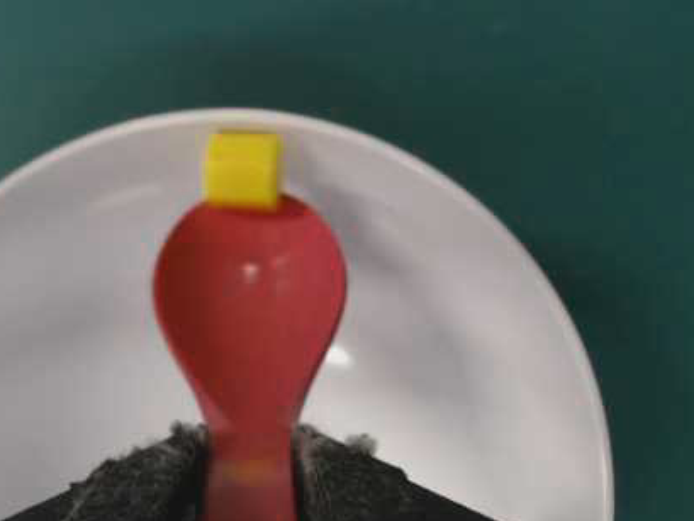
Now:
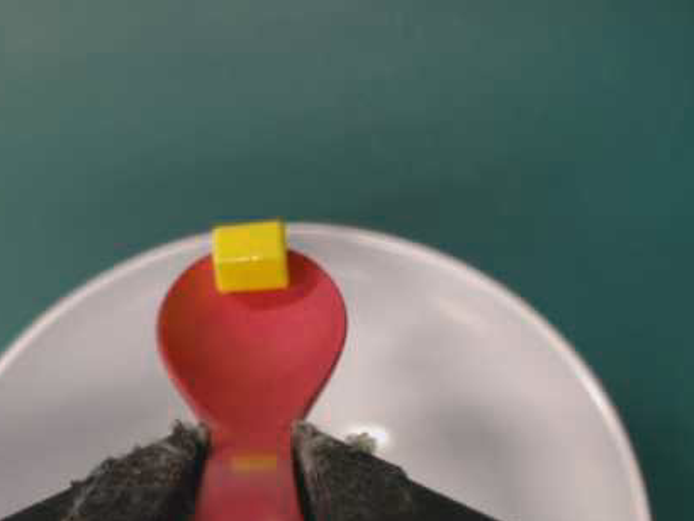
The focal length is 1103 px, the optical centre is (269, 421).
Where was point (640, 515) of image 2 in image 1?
[596, 462]
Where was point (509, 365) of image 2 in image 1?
[474, 274]
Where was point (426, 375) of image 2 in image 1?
[387, 266]
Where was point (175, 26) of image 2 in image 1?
out of view
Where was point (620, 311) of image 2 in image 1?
[609, 159]
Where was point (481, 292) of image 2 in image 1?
[446, 197]
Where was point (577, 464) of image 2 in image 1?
[539, 388]
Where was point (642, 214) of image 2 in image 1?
[645, 38]
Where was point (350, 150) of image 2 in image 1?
out of view
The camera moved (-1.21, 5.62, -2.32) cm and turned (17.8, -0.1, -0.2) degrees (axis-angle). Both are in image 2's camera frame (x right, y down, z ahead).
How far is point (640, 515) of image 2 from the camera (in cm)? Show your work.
Match in image 1: (596, 462)
Lens distortion: small
Without the rotation = (596, 462) rotated by (-17.8, 0.1, 0.2) degrees = (618, 822)
Shift in y = 822 − 515 = 307 px
Pixels from centre = 822 − 421 = 401 px
Depth = (focal length × move down − pixels from centre × move ahead) ÷ shift = (1103 × 5.62 − 401 × (-2.32)) ÷ 307 = (6198.86 − (-930.32)) ÷ 307 = 7129.18 ÷ 307 = 23.2 cm
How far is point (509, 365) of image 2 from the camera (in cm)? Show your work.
Match in image 1: (474, 274)
Lens distortion: small
Without the rotation = (474, 274) rotated by (-17.8, 0.1, 0.2) degrees = (477, 620)
Shift in y = 620 − 365 = 255 px
Pixels from centre = 620 − 421 = 199 px
Depth = (focal length × move down − pixels from centre × move ahead) ÷ shift = (1103 × 5.62 − 199 × (-2.32)) ÷ 255 = (6198.86 − (-461.68)) ÷ 255 = 6660.54 ÷ 255 = 26.1 cm
